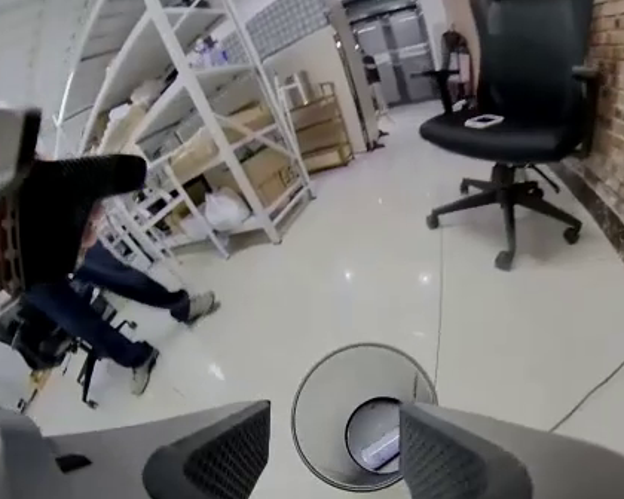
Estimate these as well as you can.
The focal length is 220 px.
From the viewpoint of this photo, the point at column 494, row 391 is 15.1 inches away.
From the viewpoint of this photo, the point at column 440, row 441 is 2.2 inches away.
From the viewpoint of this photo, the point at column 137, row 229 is 39.8 inches away.
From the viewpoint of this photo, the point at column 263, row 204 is 54.3 inches away.
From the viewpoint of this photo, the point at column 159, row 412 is 28.4 inches away.
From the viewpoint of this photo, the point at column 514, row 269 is 24.7 inches away.
